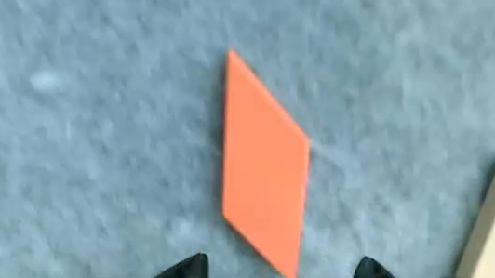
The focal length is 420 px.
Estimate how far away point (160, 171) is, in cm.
13.5
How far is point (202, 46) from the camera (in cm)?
12.2
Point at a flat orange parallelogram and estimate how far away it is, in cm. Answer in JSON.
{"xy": [264, 165], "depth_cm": 12.5}
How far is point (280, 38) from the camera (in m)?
0.121
